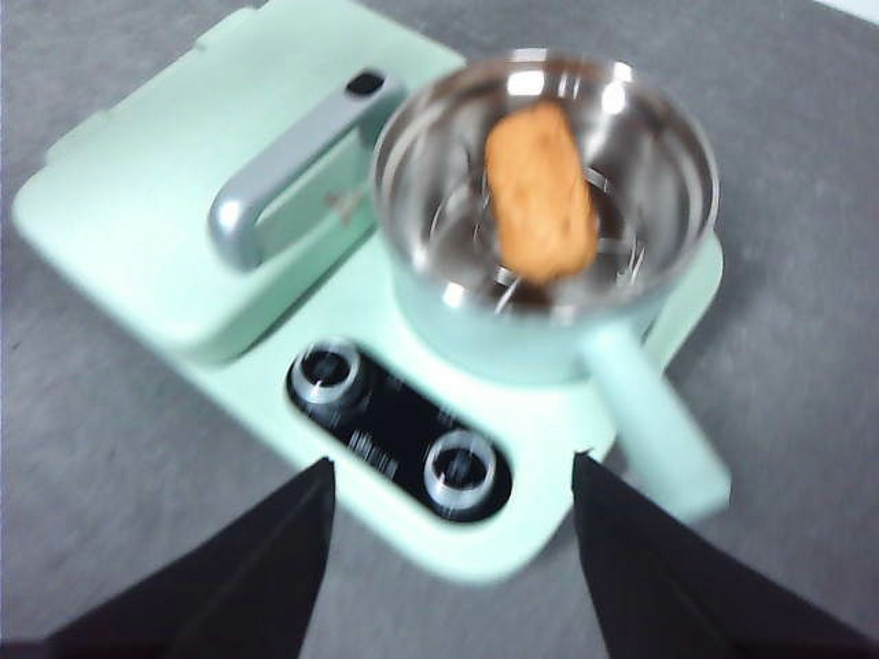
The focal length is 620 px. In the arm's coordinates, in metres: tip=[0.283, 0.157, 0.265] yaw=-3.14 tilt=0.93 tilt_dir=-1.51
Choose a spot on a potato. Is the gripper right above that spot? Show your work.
Potato: at (539, 192)
Going straight down, the gripper lands at: (479, 622)
Error right in the image ≈ 0.032 m
Error up in the image ≈ 0.157 m
Image right, in the arm's axes = (cos(yaw), sin(yaw)) = (cos(-3.14), sin(-3.14)) = (-1.000, -0.002)
Image up, in the arm's axes = (-sin(yaw), cos(yaw)) = (0.002, -1.000)
Move = error right × image right + error up × image up = 0.032 × (-1.000, -0.002) + 0.157 × (0.002, -1.000) = (-0.032, -0.157) m
Goal = tip + move = (0.283, 0.157) + (-0.032, -0.157) = (0.251, 0.000) m
Distance to move = √((-0.032)² + (-0.157)²) = 0.160 m
Lined up (within 0.02 m)? 0.160 ≥ 0.02, so no
